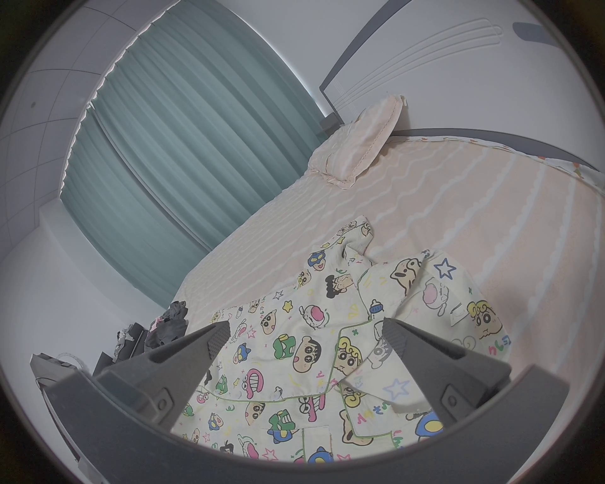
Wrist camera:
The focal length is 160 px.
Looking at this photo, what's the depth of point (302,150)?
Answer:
1.389 m.
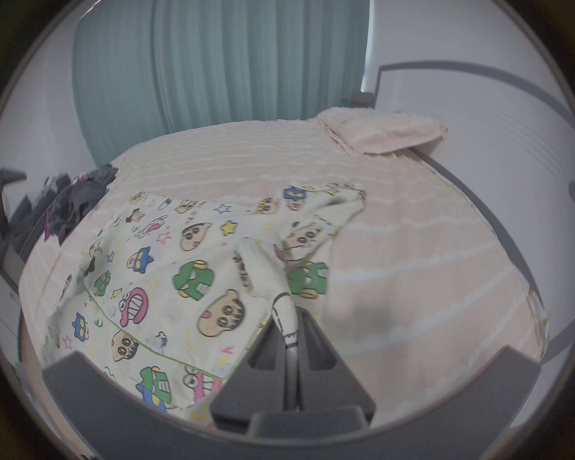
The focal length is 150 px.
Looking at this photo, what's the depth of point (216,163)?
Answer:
0.390 m.
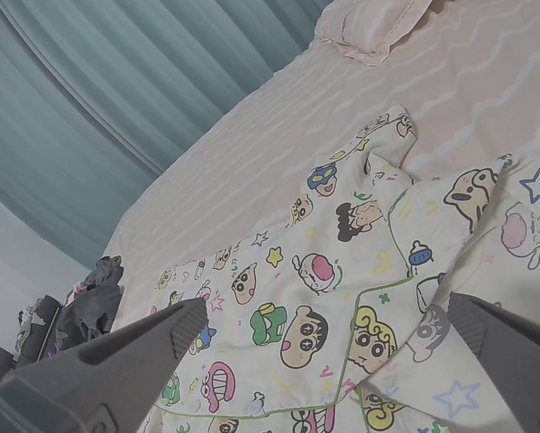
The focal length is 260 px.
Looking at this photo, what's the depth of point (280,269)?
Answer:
0.287 m.
